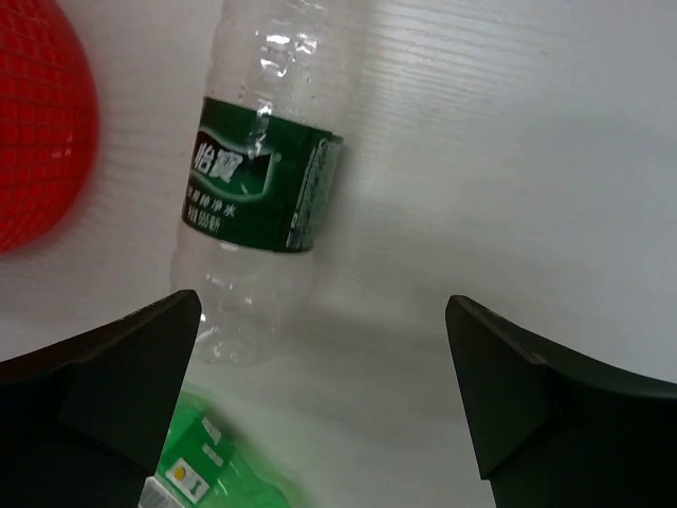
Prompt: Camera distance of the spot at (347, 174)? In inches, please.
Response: ~8 inches.

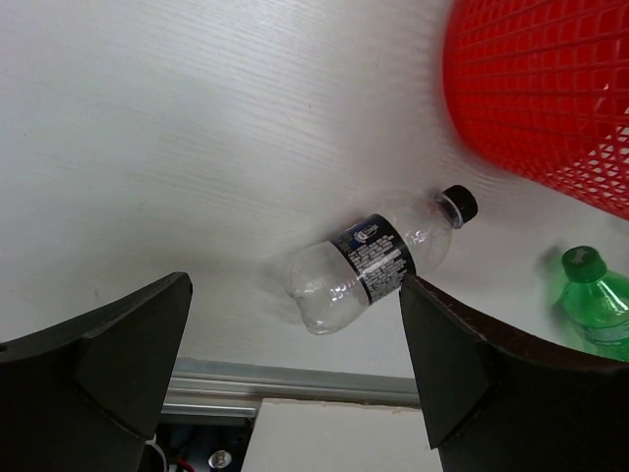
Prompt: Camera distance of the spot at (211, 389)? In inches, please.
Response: ~13 inches.

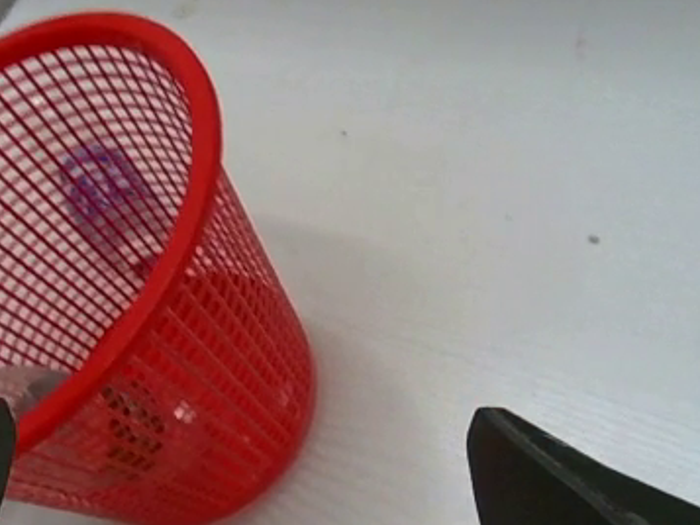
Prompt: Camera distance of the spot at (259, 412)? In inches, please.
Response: ~15 inches.

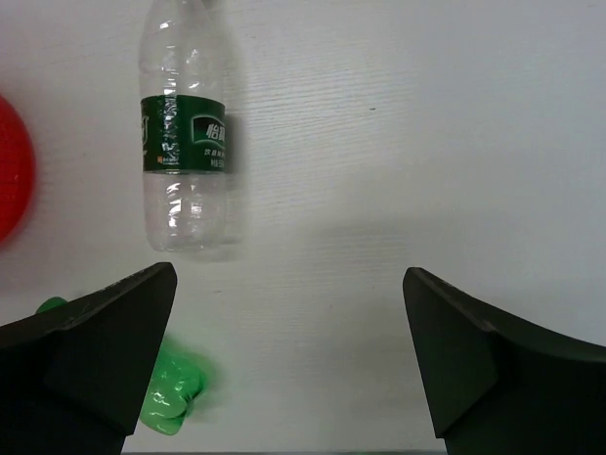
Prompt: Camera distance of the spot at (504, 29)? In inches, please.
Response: ~12 inches.

